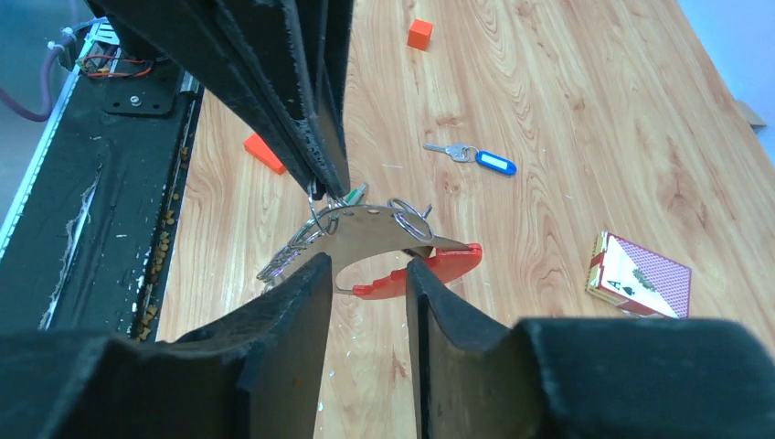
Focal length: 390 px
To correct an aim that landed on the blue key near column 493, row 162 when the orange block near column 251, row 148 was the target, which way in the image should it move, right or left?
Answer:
Left
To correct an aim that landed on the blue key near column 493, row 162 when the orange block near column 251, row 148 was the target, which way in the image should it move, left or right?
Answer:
Left
